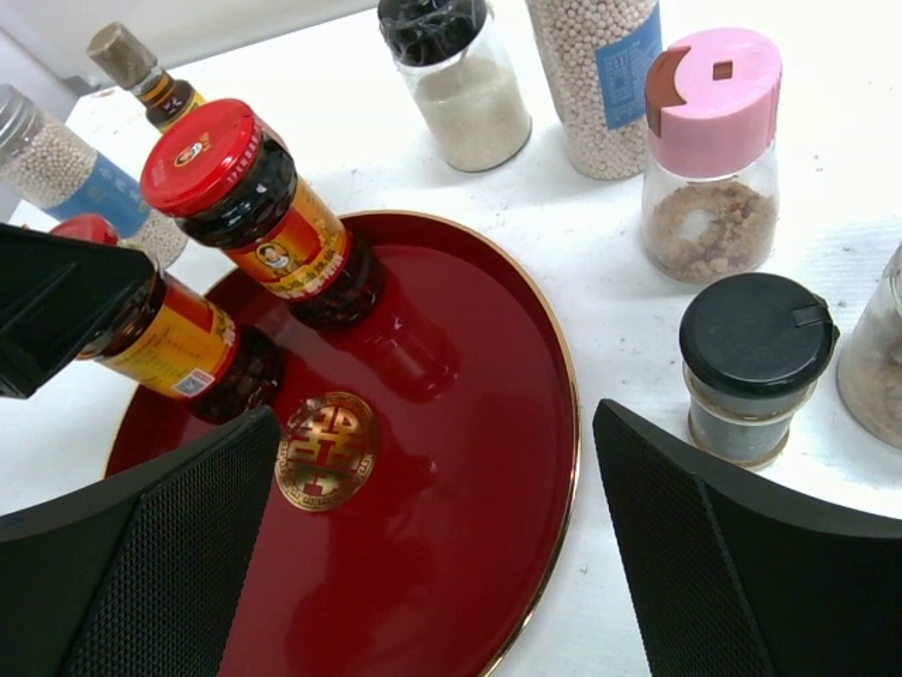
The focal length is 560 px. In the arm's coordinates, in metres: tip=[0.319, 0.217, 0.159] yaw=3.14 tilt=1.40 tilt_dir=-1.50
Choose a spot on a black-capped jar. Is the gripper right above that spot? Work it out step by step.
Black-capped jar: pixel (754, 367)
Where the gripper would land: (551, 512)
Offset right in the picture ≈ 0.083 m
Offset up in the picture ≈ 0.014 m
Picture right, in the arm's axes = (cos(yaw), sin(yaw)) = (cos(3.14), sin(3.14)) = (-1.000, 0.002)
Picture up, in the arm's axes = (-sin(yaw), cos(yaw)) = (-0.002, -1.000)
Move = offset right * picture right + offset up * picture up = 0.083 * (-1.000, 0.002) + 0.014 * (-0.002, -1.000) = (-0.083, -0.014) m
Goal = tip + move = (0.319, 0.217) + (-0.083, -0.014) = (0.236, 0.203) m
Distance to move = sqrt((-0.083)^2 + (-0.014)^2) = 0.084 m
Lined up (within 0.02 m)? 0.084 >= 0.02, so no
